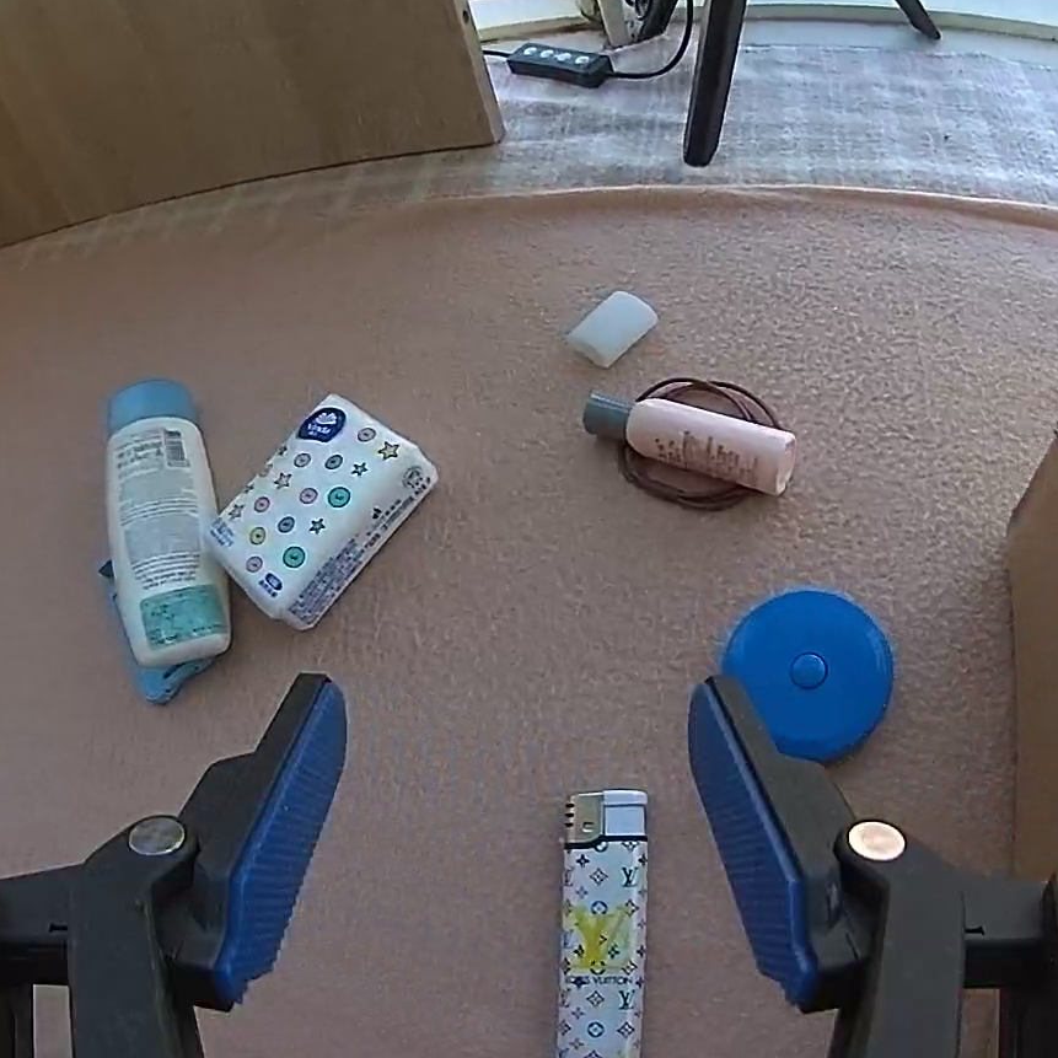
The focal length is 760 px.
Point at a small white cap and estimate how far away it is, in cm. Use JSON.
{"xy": [602, 338], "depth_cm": 27.7}
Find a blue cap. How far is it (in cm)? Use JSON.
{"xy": [806, 654], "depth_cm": 19.7}
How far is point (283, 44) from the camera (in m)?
0.357
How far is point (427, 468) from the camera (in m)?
0.268
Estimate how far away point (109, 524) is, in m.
0.278
